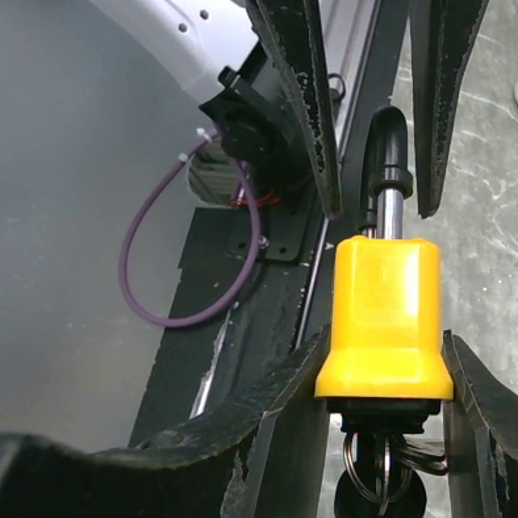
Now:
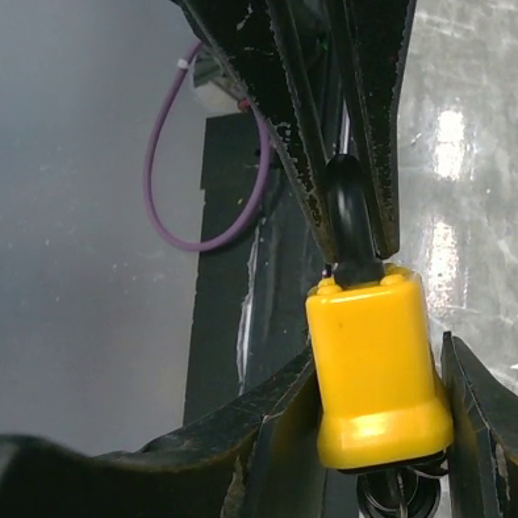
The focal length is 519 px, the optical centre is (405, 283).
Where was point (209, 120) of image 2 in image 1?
[199, 209]
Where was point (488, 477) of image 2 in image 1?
on the gripper
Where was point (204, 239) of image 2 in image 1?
[172, 316]
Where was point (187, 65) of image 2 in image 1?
[187, 158]
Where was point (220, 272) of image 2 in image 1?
[183, 348]
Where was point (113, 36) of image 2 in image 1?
[116, 119]
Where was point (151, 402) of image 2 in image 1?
hidden
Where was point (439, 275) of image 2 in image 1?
hidden
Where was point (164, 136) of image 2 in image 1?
[150, 215]
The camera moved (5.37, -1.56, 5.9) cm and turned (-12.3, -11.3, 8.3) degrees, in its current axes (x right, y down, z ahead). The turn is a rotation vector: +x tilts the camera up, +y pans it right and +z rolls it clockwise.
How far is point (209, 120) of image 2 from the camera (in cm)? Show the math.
Match in image 1: (199, 209)
Lens distortion: small
Corrected for the turn = (199, 209) rotated by (12.3, 11.3, -8.3) degrees = (287, 122)
Parallax in x = 287 - 209 = 78 px
Pixels from centre = 287 - 405 = -118 px
Depth = (focal length × move right - pixels from centre × move ahead) / parallax = (519 × 5.37 - (-118) × 5.9) / 78 = (2787.03 - (-696.2)) / 78 = 3483.23 / 78 = 44.7 cm
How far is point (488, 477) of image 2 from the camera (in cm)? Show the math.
Match in image 1: it moves with the camera, so can't triangulate
Depth ≈ 6.2 cm
